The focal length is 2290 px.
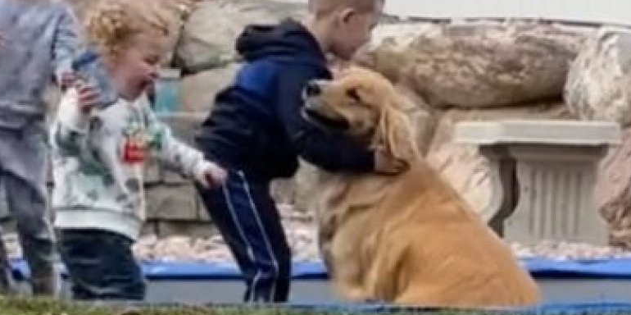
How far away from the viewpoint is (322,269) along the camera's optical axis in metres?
8.13

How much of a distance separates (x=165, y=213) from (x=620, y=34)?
3.56 m

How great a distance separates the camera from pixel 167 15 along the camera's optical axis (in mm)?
11956

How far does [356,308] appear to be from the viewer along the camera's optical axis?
5.82 meters

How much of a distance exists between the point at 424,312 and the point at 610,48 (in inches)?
298

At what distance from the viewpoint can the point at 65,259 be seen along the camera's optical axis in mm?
6835

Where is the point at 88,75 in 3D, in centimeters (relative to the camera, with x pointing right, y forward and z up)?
(-66, 668, 24)

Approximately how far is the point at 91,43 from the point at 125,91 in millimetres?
214

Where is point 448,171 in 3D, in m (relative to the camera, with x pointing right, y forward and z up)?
(0.73, 12.65, -0.08)

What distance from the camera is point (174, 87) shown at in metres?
12.9

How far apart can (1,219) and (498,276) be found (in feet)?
8.66

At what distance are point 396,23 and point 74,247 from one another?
7945mm

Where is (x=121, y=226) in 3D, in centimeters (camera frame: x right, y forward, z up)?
(-57, 678, -20)

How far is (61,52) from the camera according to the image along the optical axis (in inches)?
270

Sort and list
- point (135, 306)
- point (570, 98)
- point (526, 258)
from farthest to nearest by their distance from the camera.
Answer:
1. point (570, 98)
2. point (526, 258)
3. point (135, 306)

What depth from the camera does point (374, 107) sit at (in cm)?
672

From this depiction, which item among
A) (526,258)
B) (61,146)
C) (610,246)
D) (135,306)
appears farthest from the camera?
(610,246)

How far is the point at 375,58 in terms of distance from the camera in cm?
1379

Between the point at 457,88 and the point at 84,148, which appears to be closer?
the point at 84,148

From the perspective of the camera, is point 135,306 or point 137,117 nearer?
point 135,306

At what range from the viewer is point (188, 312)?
5639 millimetres

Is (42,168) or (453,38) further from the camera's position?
(453,38)

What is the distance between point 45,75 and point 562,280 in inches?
83.1
